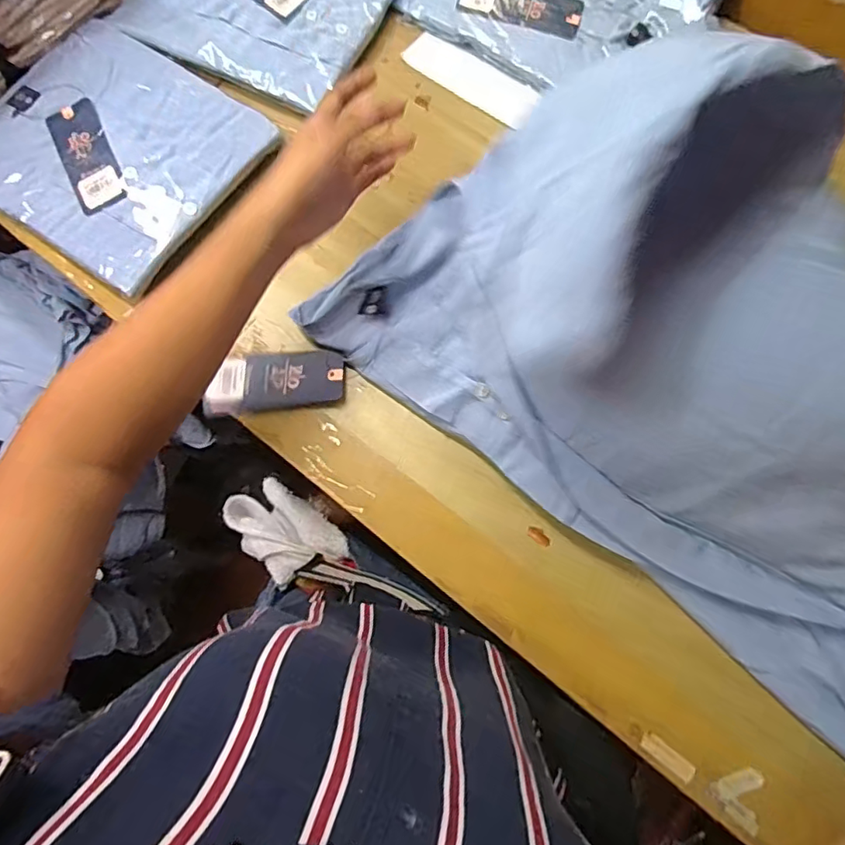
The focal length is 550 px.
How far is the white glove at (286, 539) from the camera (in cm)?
53.3
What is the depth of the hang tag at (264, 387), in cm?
46.5
